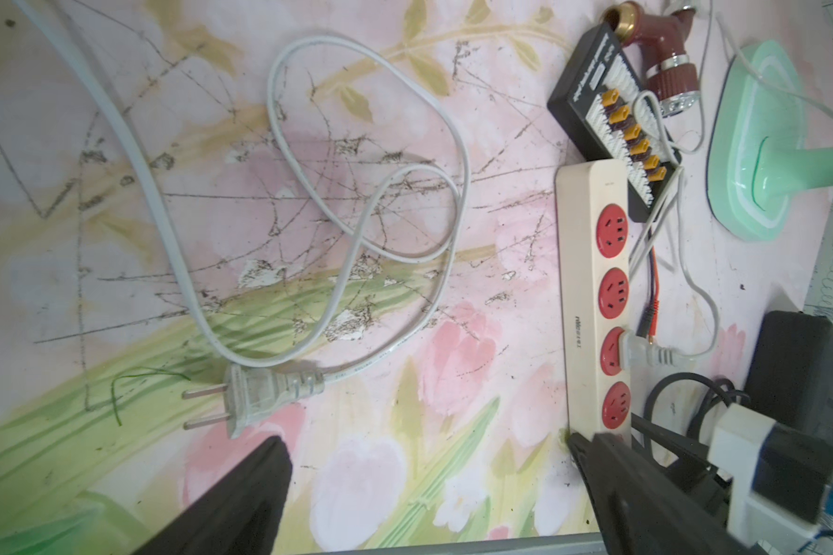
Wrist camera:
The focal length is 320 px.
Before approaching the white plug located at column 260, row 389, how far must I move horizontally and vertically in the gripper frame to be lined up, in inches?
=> The alignment correction needed for the white plug located at column 260, row 389 in the tool frame is 3.3 in to the left and 0.9 in down.
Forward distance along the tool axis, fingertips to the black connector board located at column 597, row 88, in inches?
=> About 7.8 in.
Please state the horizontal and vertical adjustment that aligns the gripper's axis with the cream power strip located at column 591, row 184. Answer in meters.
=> The in-plane displacement from the gripper axis to the cream power strip located at column 591, row 184 amounts to 0.107 m to the right and 0.040 m up.
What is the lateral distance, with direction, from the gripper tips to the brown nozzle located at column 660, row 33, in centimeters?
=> Estimate: 17.9 cm to the right.
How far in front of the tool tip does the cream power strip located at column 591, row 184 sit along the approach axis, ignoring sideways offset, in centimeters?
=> Estimated 16.2 cm.
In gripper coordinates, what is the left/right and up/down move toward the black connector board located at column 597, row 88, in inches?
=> Move 4.5 in to the right and 3.8 in up.
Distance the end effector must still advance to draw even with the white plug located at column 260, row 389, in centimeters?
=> About 4.5 cm along the axis.
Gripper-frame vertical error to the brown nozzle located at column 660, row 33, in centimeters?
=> For the arm to point straight at the brown nozzle located at column 660, row 33, its up/down shift in the end effector's frame is 13.5 cm up.
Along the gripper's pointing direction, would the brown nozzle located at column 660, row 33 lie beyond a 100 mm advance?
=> yes
